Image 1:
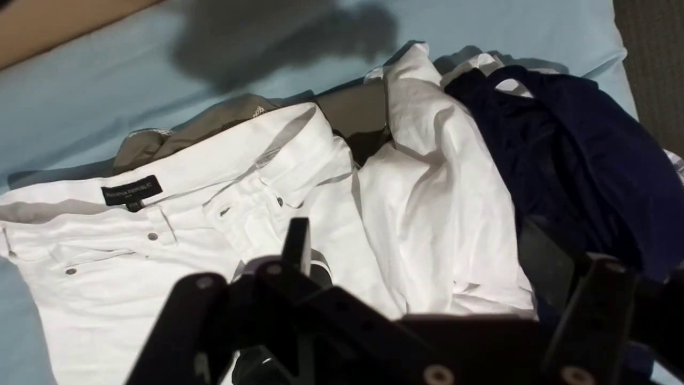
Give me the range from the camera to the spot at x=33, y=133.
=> Roughly 16 in.
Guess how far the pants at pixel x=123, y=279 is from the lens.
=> Roughly 17 in.
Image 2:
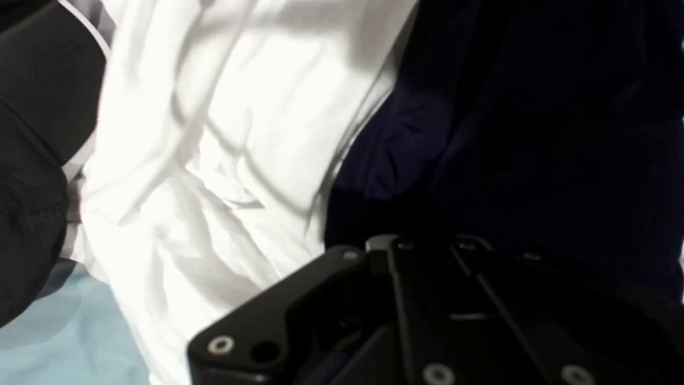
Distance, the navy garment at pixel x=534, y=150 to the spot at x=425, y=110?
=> Roughly 2 in.
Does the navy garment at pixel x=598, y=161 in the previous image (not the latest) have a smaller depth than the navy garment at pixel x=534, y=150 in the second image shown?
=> No.
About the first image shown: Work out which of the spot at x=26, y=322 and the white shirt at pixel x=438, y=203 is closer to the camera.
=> The white shirt at pixel x=438, y=203.
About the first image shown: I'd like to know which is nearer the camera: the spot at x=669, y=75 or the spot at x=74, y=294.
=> The spot at x=74, y=294.
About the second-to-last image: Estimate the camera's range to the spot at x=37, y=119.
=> Roughly 15 in.
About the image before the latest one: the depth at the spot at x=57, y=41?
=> Roughly 14 in.
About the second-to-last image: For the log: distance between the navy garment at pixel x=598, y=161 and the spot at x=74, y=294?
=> Roughly 22 in.
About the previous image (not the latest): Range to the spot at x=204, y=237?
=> Roughly 17 in.
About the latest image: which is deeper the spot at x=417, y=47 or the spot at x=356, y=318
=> The spot at x=417, y=47.
